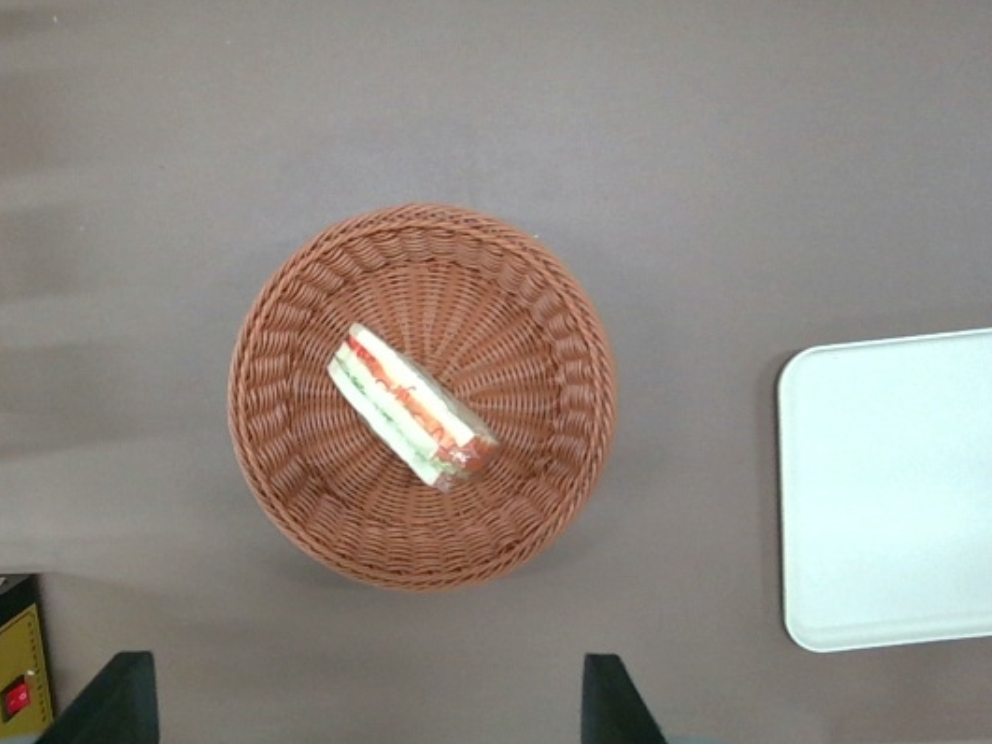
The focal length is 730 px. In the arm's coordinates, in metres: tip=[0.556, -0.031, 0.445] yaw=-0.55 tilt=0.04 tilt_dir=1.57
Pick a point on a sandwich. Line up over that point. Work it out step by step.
Sandwich: pixel (411, 410)
Where the gripper would land: (418, 447)
Offset right in the picture: about -0.006 m
Offset up in the picture: about 0.022 m
Picture right, in the arm's axes = (cos(yaw), sin(yaw)) = (cos(-0.55), sin(-0.55)) = (0.853, -0.523)
Picture up, in the arm's axes = (-sin(yaw), cos(yaw)) = (0.523, 0.853)
Move = offset right * picture right + offset up * picture up = -0.006 * (0.853, -0.523) + 0.022 * (0.523, 0.853) = (0.006, 0.022) m
Goal = tip + move = (0.556, -0.031) + (0.006, 0.022) = (0.562, -0.009) m
Distance to move = sqrt(0.006^2 + 0.022^2) = 0.023 m
Lined up before the move (within 0.02 m)? 0.023 >= 0.02, so no
